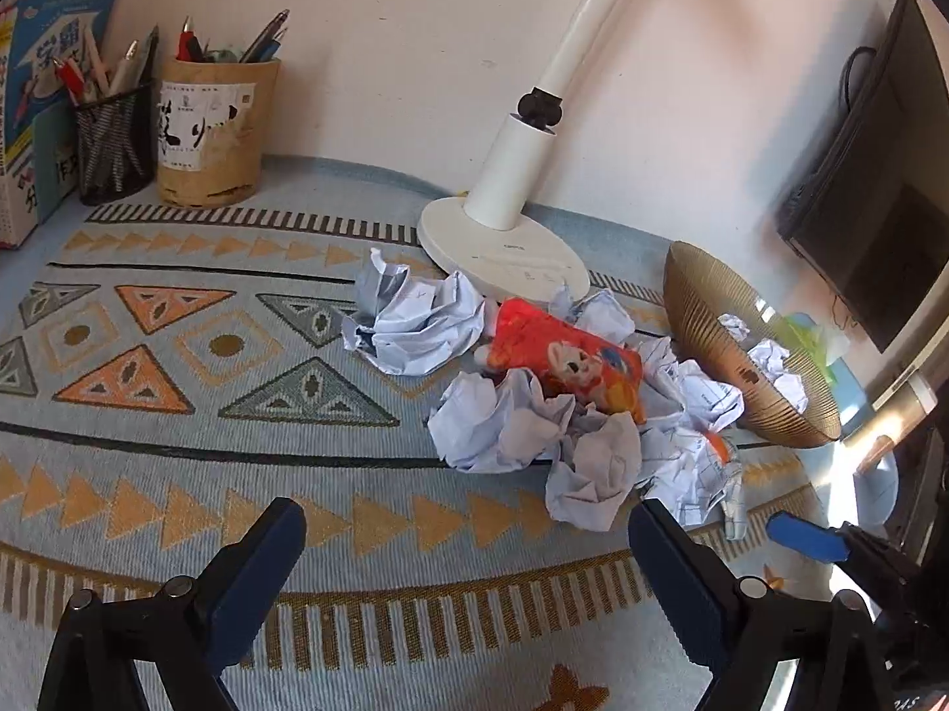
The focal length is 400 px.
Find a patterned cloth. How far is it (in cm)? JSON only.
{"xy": [452, 643], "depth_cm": 13.6}
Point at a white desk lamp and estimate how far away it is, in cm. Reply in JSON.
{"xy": [481, 234], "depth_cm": 32.2}
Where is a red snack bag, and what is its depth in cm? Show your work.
Position in the image: (568, 359)
Endpoints: (496, 330), (638, 395)
Size in pixels = √((638 − 496)² + (395 − 330)²) = 156 px
Physical size ≈ 7.8 cm
Depth = focal length × physical size / size in pixels = 400 × 7.8 / 156 = 20.0 cm
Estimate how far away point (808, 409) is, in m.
0.335
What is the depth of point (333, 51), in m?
0.246
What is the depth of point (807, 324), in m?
0.554
